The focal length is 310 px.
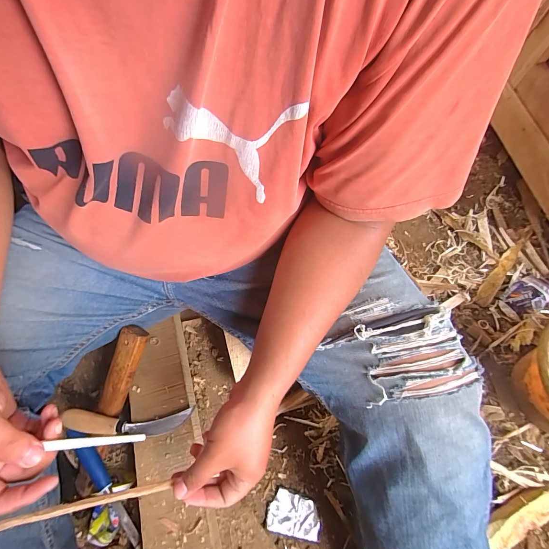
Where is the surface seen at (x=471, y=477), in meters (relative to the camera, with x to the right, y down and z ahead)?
(0.230, 0.238, 0.361)

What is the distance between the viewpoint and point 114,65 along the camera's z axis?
203 mm

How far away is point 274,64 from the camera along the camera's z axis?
7.55 inches

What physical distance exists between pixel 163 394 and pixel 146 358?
0.222 ft

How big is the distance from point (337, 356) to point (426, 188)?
21.5 cm

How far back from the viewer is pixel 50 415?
301 millimetres

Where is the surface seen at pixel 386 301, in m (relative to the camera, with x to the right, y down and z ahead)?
(0.135, 0.033, 0.374)

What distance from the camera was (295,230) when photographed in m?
0.364

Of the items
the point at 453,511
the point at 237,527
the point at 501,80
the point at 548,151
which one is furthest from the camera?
the point at 548,151

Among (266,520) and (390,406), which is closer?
(390,406)

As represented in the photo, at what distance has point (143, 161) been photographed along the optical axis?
0.855ft

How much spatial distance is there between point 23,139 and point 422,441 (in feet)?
1.575

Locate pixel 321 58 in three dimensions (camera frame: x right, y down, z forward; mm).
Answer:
(28, -129, 182)

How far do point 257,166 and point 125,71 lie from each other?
0.361 ft

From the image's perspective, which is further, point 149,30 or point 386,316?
point 386,316

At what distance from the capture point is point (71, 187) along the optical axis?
0.927 feet

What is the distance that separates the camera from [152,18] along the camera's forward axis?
18.3cm

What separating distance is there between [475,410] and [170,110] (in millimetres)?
434

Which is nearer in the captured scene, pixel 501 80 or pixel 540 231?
pixel 501 80

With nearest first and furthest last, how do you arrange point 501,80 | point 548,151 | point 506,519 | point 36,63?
1. point 36,63
2. point 501,80
3. point 506,519
4. point 548,151

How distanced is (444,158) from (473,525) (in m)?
0.408

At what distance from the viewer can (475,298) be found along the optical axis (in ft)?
2.248

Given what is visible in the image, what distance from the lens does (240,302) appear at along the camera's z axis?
1.398 ft
